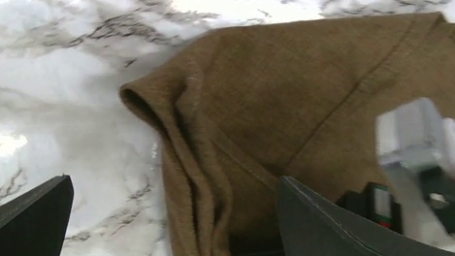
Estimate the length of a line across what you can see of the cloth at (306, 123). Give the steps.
Real size: about 23.0 cm
Edge pixels: (167, 219), (452, 24)
Apparent size = sqrt((452 - 167)^2 + (219 - 24)^2) = 345 px
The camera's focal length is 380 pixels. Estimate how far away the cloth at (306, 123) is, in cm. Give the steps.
Depth = focal length * real size / apparent size = 380 * 23.0 / 345 = 25.3 cm
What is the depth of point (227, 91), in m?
0.238
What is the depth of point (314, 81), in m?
0.246
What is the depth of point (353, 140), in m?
0.271
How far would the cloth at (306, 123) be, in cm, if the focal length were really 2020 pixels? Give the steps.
Depth = focal length * real size / apparent size = 2020 * 23.0 / 345 = 134.7 cm
